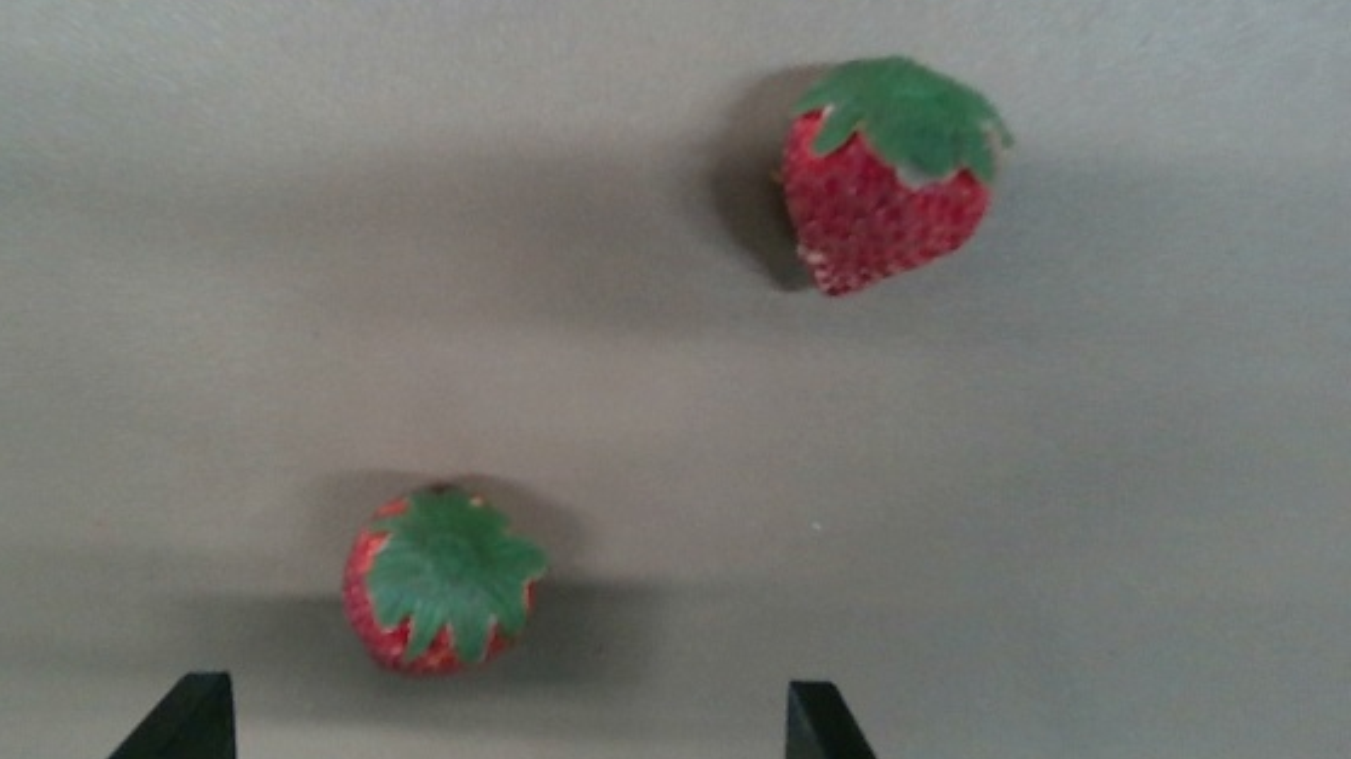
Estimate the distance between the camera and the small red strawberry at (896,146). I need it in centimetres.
12.6 centimetres
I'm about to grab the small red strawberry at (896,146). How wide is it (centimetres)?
3.1 centimetres
